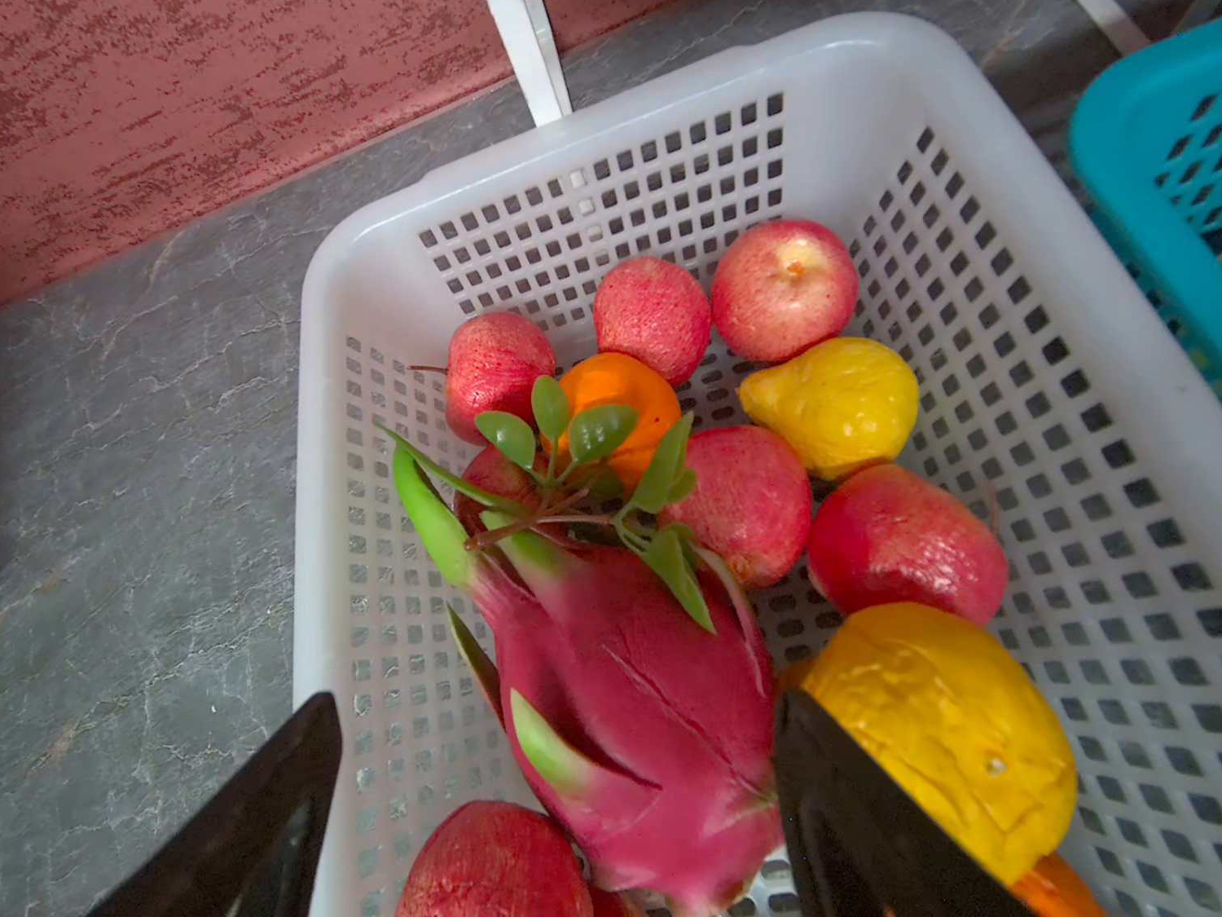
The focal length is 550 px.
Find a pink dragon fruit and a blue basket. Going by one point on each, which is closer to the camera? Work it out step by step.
Pink dragon fruit: pixel (631, 701), depth ≈ 15.4 cm
Blue basket: pixel (1185, 157), depth ≈ 19.1 cm
Comparison: 15.4 < 19.1
Closer: pink dragon fruit
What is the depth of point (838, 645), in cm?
16.3
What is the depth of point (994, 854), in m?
0.13
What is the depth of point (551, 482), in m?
0.21
